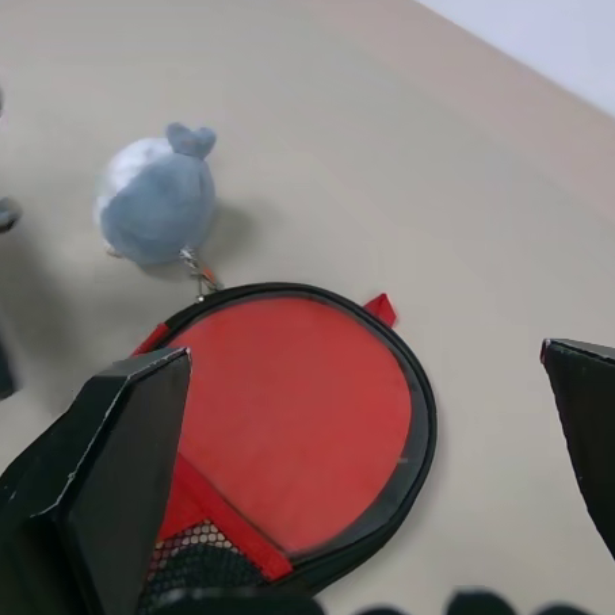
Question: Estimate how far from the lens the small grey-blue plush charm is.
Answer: 30.2 cm

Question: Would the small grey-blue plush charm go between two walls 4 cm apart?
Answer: no

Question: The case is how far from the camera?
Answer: 29.4 cm

